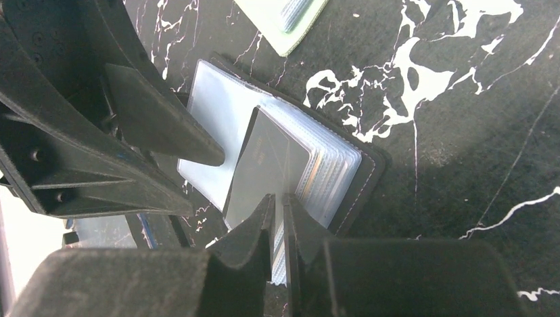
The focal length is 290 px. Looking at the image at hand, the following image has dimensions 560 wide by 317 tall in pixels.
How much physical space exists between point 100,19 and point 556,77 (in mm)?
199

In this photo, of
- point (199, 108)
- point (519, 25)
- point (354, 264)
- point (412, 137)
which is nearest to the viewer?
point (354, 264)

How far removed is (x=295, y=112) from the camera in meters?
0.163

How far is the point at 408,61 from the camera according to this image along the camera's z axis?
12.6 cm

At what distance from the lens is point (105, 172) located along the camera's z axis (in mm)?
152

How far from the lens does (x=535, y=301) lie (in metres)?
0.103

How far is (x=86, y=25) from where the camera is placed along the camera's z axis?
0.155 metres

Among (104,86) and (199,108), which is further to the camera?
(199,108)

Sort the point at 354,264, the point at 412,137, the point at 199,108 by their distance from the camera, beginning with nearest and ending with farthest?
the point at 354,264
the point at 412,137
the point at 199,108

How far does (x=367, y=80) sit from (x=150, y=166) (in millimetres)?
119

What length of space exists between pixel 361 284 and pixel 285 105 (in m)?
0.146

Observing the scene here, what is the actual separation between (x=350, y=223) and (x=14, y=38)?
0.543ft

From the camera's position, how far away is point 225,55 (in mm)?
217

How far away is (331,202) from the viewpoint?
14.6 centimetres

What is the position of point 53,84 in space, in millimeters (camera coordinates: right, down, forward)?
(-107, -35, 139)

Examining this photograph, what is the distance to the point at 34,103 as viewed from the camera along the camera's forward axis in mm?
118

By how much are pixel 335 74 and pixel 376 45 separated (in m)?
0.025

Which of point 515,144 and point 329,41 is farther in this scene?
point 329,41

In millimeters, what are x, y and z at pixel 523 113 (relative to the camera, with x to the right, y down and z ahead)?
(85, -16, 100)

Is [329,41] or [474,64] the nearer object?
[474,64]

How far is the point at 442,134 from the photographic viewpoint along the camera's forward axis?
0.119 metres

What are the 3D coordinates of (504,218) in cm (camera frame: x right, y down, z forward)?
(8.4, 2.2, 10.7)

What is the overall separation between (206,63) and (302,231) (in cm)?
15.6
